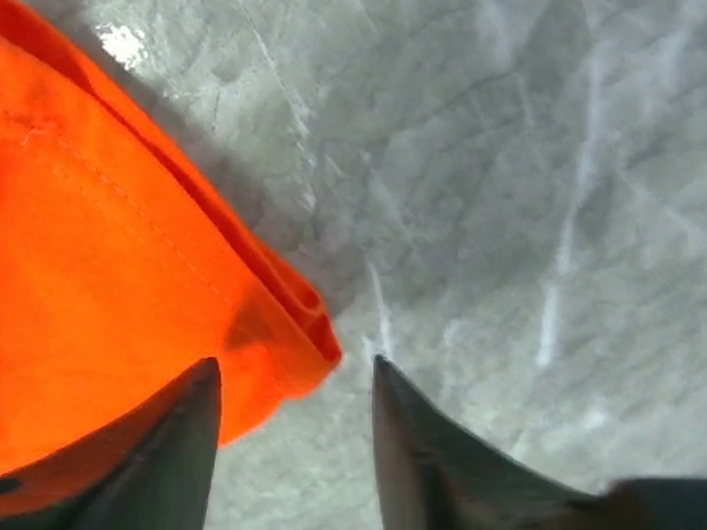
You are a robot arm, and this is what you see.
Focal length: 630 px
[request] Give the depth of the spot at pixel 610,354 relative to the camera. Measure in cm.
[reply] I'd estimate 17.5 cm.
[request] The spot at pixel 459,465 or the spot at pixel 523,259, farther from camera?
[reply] The spot at pixel 523,259 is further away.
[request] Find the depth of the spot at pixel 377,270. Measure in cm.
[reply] I'd say 16.1 cm.
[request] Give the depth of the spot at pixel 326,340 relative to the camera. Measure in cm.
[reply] Approximately 15.6 cm.
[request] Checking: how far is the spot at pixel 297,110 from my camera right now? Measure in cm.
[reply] Roughly 14.3 cm.
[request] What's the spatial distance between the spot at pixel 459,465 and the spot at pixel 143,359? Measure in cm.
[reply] The distance is about 10.4 cm.
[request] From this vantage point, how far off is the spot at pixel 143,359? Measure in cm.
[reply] 16.1 cm from the camera.
